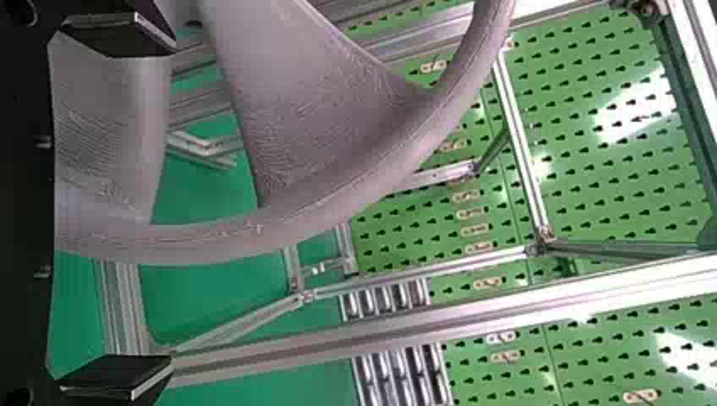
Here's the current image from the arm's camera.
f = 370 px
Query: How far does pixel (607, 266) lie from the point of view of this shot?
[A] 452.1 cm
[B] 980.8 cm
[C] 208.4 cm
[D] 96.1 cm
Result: D
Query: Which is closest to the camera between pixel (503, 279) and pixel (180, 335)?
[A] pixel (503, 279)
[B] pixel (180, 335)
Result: B
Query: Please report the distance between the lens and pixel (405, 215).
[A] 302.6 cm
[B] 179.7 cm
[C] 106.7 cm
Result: C
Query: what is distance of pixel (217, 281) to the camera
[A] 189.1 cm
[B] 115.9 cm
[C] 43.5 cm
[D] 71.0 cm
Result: C
